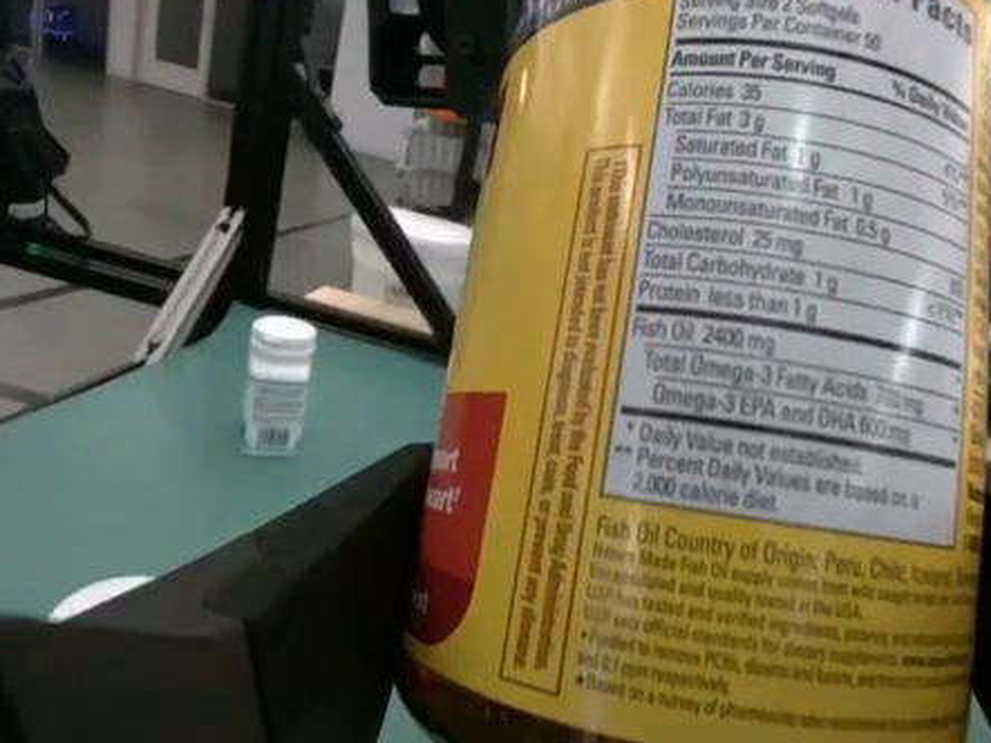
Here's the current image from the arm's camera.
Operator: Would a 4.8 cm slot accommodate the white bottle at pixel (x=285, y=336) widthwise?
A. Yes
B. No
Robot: A. Yes
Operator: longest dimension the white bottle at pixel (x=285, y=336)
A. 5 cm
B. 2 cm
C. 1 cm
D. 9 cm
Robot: D. 9 cm
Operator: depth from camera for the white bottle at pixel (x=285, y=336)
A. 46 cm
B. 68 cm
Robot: A. 46 cm
